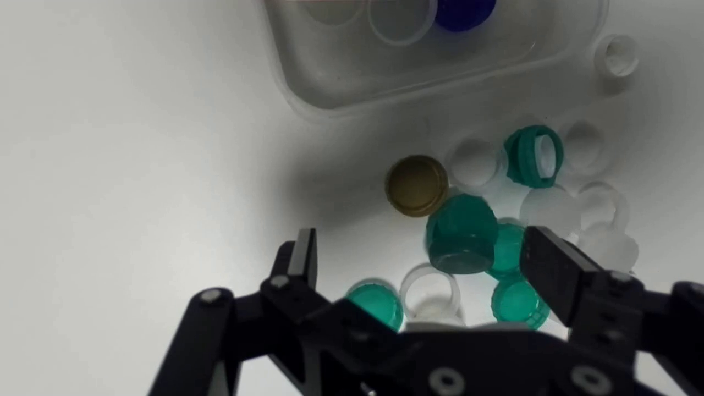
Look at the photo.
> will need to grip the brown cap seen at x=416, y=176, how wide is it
4.1 centimeters.
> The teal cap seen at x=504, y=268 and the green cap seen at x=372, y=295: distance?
9.5 centimeters.
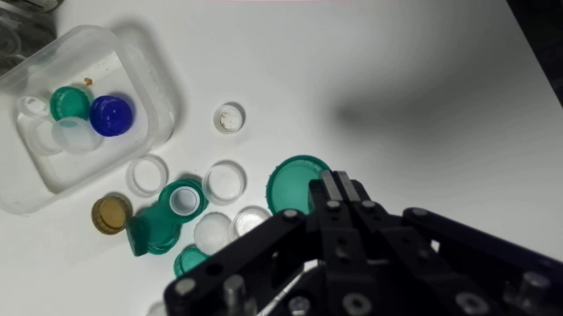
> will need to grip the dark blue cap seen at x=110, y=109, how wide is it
4.3 centimeters.
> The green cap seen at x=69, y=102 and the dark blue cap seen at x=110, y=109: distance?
4.7 centimeters.
